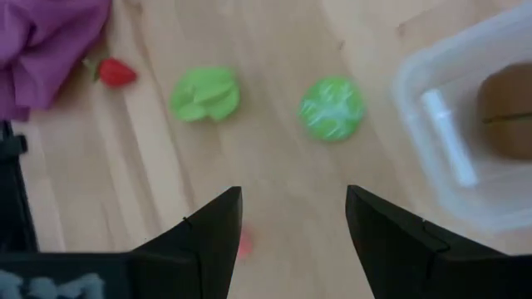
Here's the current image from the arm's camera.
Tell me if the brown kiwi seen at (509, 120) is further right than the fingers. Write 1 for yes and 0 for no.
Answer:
1
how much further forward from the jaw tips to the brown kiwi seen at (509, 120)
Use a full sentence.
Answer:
The gripper's remaining advance to be level with the brown kiwi seen at (509, 120) is 6.7 cm.
